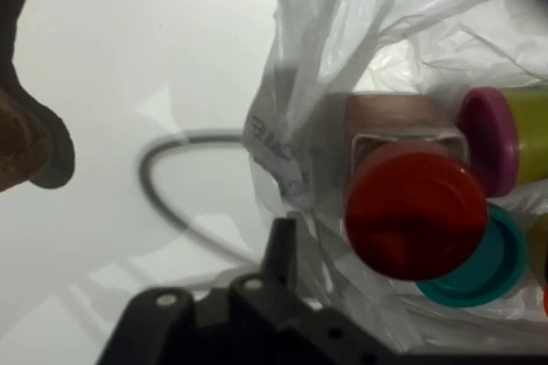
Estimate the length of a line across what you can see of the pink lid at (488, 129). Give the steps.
Actual size: about 4.8 cm
Opposite edges: (474, 89), (510, 191)
Size in pixels = sqrt((510 - 474)^2 + (191 - 89)^2) = 108 px
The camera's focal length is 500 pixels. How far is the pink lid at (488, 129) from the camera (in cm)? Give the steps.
Distance from the camera = focal length * actual size / size in pixels = 500 * 4.8 / 108 = 22.2 cm
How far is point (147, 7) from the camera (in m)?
0.235
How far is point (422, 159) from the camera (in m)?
0.143
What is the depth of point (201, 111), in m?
0.252
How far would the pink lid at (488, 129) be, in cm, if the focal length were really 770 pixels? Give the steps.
Distance from the camera = focal length * actual size / size in pixels = 770 * 4.8 / 108 = 34.2 cm
